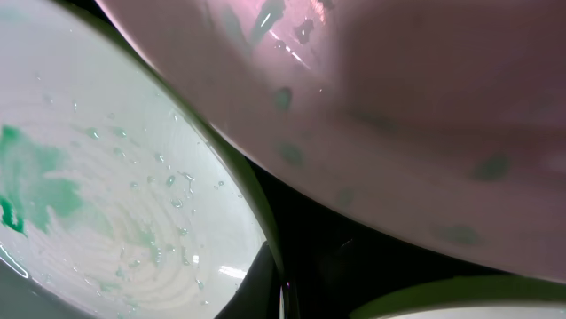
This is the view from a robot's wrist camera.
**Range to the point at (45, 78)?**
approximately 0.106 metres

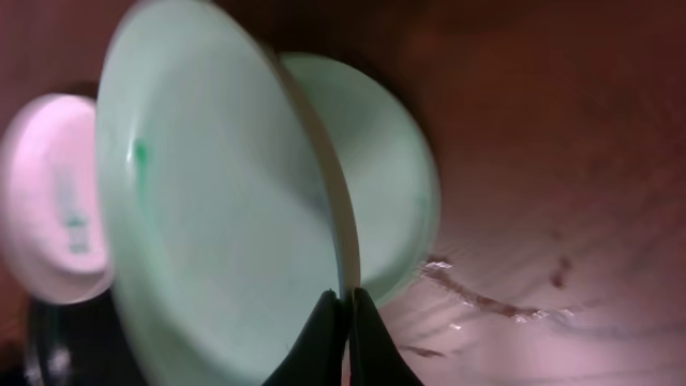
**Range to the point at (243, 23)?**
approximately 0.237 metres

